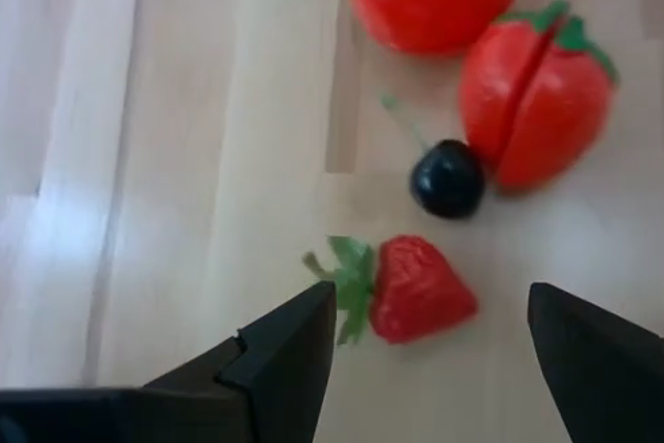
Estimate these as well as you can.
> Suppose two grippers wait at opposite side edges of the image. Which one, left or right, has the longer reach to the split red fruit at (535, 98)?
Left.
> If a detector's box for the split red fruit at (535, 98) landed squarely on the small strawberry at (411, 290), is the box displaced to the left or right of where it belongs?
Left.
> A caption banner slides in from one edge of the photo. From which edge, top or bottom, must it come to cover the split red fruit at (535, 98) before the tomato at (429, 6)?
Bottom.
